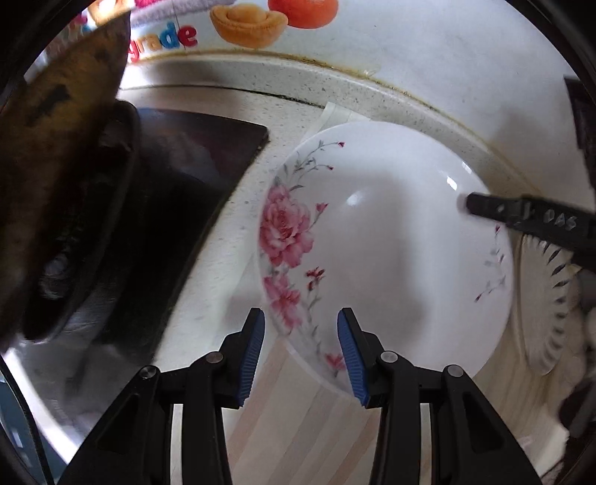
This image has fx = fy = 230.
Estimate how far from the lens the spot at pixel [355, 165] is.
=> The camera is 15.9 cm from the spot at pixel [355, 165].
Estimate how far from the lens the spot at pixel [212, 103] is.
=> The camera is 19.1 cm from the spot at pixel [212, 103].
Estimate how far from the lens the spot at pixel [418, 165] is.
=> The camera is 16.7 cm from the spot at pixel [418, 165].
